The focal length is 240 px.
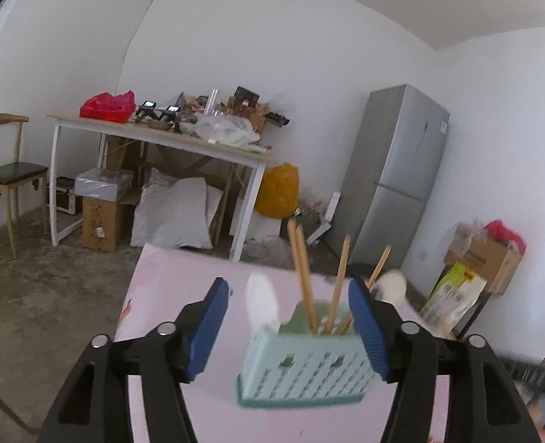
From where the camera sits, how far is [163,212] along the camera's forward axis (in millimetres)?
1379

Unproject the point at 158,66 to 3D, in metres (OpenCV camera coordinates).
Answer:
(-1.104, -1.455, 1.769)

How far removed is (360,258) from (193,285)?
1748 mm

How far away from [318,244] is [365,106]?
4.744 ft

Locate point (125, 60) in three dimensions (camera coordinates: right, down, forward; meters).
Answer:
(-1.502, -1.589, 1.696)

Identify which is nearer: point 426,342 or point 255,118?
point 426,342

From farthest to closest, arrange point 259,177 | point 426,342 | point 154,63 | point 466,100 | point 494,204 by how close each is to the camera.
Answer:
point 154,63 → point 466,100 → point 494,204 → point 259,177 → point 426,342

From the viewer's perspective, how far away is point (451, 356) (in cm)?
5.8

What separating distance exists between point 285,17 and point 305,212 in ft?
6.37

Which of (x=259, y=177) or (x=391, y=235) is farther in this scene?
(x=391, y=235)

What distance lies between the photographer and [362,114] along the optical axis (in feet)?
6.90

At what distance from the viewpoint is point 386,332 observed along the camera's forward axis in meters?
0.07

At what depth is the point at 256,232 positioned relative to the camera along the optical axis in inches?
72.24

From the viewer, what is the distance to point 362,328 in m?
0.09

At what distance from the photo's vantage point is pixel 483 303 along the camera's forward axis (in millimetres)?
1057

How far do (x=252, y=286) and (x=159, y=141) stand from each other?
88.6cm

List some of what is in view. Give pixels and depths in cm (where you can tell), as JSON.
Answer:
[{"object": "cluttered white-legged table", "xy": [161, 136], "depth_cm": 86.9}, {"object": "white spoon", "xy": [264, 302], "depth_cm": 20.8}, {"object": "red bag", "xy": [108, 106], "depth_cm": 88.1}, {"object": "grey refrigerator", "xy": [403, 176], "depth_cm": 173.2}, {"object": "wooden chair", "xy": [7, 172]}]

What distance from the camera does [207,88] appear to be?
1.89 meters
